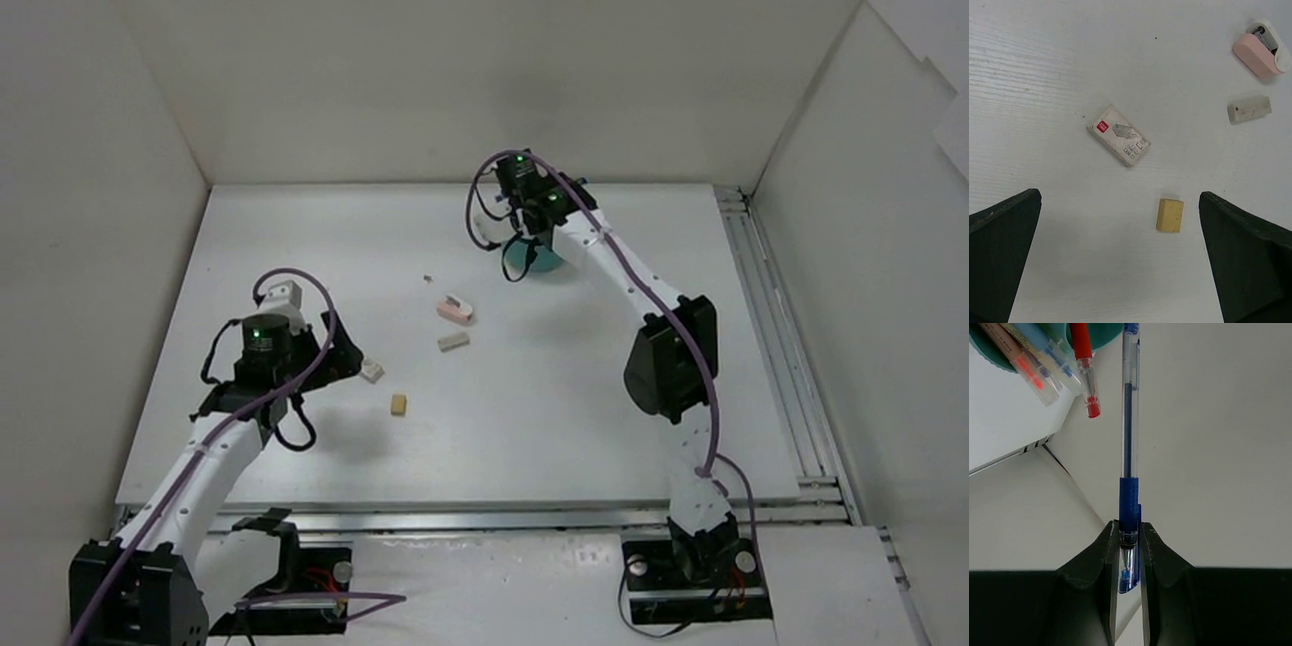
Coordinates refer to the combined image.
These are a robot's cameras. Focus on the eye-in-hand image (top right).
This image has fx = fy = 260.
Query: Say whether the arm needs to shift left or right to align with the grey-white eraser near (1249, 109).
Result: right
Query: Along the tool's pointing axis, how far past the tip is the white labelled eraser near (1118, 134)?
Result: 9.1 centimeters
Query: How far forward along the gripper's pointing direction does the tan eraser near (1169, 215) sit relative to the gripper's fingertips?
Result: 4.7 centimeters
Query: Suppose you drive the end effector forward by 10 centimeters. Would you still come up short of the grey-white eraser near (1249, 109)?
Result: yes
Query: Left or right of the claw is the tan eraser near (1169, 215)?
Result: right
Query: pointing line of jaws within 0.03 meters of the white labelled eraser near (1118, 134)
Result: no
